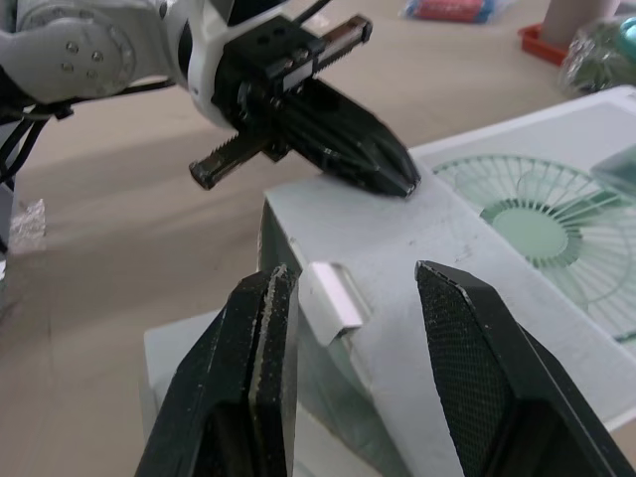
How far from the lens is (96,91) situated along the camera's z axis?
8.36 inches

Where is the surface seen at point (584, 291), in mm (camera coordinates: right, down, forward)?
(95, 18, 137)

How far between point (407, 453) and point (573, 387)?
0.057 metres

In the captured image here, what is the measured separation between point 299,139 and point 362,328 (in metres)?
0.096

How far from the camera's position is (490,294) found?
0.075 m

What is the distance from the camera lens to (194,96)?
18.7 centimetres

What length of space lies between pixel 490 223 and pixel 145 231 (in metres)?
0.244

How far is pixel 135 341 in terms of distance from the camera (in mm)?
235

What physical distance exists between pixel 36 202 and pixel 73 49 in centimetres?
18.4

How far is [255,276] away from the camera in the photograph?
8.7cm

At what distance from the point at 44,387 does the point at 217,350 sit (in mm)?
217

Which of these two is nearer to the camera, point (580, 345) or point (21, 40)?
point (580, 345)

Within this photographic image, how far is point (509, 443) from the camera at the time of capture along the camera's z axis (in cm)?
6.1

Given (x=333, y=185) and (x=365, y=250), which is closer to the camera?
(x=365, y=250)

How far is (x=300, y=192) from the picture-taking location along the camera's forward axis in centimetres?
18.1

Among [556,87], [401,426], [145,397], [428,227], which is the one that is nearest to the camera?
[401,426]

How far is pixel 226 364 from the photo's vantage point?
0.062 metres

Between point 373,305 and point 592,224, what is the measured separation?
4.00 inches

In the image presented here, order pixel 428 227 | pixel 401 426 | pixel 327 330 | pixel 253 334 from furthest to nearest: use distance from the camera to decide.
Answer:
1. pixel 428 227
2. pixel 327 330
3. pixel 401 426
4. pixel 253 334

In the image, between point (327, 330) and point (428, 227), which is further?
point (428, 227)

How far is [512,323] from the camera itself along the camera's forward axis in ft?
0.224

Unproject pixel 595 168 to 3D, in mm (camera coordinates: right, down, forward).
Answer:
(133, -34, 186)

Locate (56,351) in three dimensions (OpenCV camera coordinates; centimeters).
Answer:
(-15.9, 6.7, 23.3)
